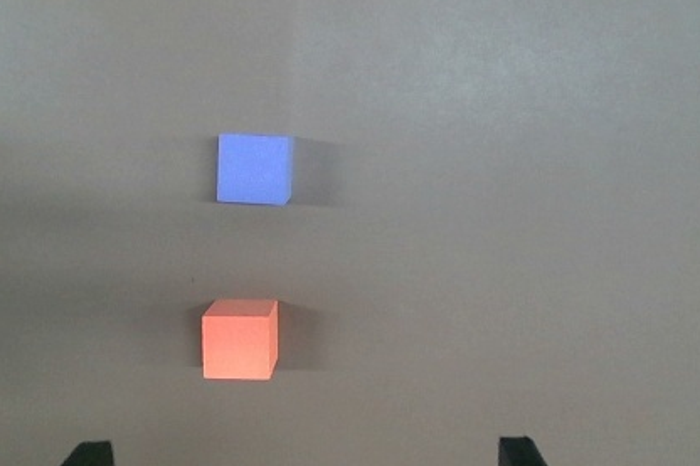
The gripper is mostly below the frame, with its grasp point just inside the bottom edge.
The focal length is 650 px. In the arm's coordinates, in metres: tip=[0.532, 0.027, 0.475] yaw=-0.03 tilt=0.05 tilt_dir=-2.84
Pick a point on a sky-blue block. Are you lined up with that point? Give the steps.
Sky-blue block: at (254, 160)
Spot straight below the gripper: (356, 210)
Gap right in the image ≈ -0.086 m
Gap up in the image ≈ 0.053 m
Image right, in the arm's axes = (cos(yaw), sin(yaw)) = (cos(-0.03), sin(-0.03)) = (1.000, -0.030)
Image up, in the arm's axes = (-sin(yaw), cos(yaw)) = (0.030, 1.000)
Move = gap right × image right + gap up × image up = -0.086 × (1.000, -0.030) + 0.053 × (0.030, 1.000) = (-0.084, 0.056) m
Goal = tip + move = (0.532, 0.027) + (-0.084, 0.056) = (0.448, 0.083) m
Length of the move = √((-0.084)² + 0.056²) = 0.101 m
Lined up (within 0.02 m)? 0.101 ≥ 0.02, so no
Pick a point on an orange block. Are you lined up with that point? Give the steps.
Orange block: at (239, 328)
Spot straight below the gripper: (356, 210)
Gap right in the image ≈ -0.106 m
Gap up in the image ≈ -0.100 m
Image right, in the arm's axes = (cos(yaw), sin(yaw)) = (cos(-0.03), sin(-0.03)) = (1.000, -0.030)
Image up, in the arm's axes = (-sin(yaw), cos(yaw)) = (0.030, 1.000)
Move = gap right × image right + gap up × image up = -0.106 × (1.000, -0.030) + (-0.100) × (0.030, 1.000) = (-0.109, -0.097) m
Goal = tip + move = (0.532, 0.027) + (-0.109, -0.097) = (0.423, -0.070) m
Length of the move = √((-0.109)² + (-0.097)²) = 0.146 m
Lined up (within 0.02 m)? 0.146 ≥ 0.02, so no
